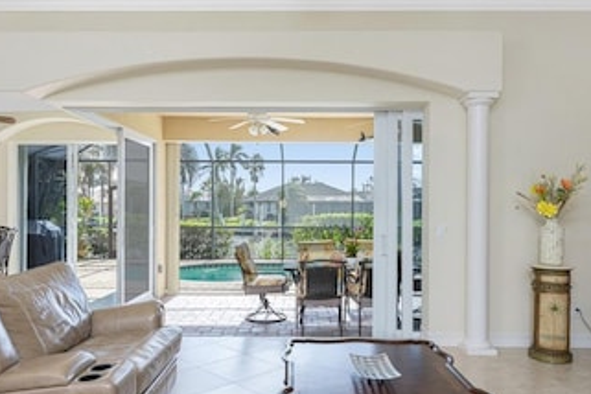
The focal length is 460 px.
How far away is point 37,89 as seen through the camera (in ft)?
14.3

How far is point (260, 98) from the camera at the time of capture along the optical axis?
4580 mm

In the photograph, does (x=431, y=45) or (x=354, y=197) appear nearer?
(x=431, y=45)

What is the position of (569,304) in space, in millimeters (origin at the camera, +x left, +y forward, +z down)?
(-2574, 4253, 1015)

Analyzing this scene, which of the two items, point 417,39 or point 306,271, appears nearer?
point 417,39

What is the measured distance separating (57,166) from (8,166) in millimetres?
792

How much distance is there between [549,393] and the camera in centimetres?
336

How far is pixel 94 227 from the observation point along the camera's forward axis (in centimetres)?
885

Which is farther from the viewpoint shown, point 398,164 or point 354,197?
point 354,197

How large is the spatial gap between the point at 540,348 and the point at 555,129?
6.85ft

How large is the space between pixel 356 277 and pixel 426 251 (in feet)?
3.66

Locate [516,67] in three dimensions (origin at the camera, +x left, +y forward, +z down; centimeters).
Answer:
(-216, 448, -126)

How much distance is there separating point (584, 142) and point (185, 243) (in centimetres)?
767

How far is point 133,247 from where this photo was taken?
6092mm

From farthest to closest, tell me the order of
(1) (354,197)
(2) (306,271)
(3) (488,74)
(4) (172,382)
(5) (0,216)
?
(1) (354,197) > (5) (0,216) > (2) (306,271) > (3) (488,74) > (4) (172,382)

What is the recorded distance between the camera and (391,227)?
472 cm

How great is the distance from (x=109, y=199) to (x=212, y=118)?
272cm

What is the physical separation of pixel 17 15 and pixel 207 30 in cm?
184

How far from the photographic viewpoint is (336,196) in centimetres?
985

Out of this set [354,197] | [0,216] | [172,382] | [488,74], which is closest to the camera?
[172,382]

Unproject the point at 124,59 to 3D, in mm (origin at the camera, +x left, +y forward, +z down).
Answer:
(1590, 4315, -1270)

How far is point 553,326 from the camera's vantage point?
4.09 metres

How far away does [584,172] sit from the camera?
4.43m
